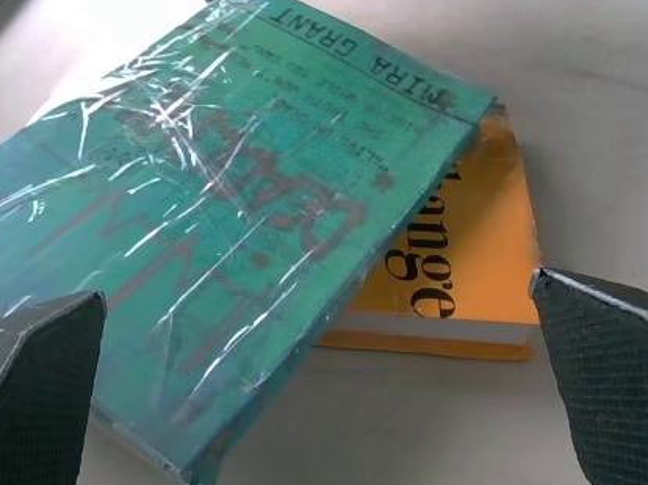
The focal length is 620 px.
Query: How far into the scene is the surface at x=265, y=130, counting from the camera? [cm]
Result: 25.0cm
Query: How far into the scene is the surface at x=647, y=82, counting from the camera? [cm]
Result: 35.3cm
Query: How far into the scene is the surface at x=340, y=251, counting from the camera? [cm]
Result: 21.8cm
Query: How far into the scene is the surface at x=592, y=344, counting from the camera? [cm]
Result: 8.8cm
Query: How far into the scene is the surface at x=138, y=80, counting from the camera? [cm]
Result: 26.0cm
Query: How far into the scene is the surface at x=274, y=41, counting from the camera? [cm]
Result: 28.5cm
